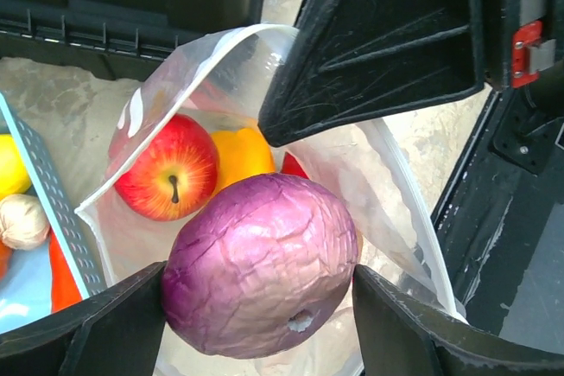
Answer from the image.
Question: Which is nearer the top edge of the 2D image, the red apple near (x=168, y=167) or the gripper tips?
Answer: The red apple near (x=168, y=167)

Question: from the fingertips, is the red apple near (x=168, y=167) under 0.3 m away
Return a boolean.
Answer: True

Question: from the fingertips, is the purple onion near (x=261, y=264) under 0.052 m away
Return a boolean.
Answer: True

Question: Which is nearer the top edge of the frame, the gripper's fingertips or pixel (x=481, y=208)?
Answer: Pixel (x=481, y=208)

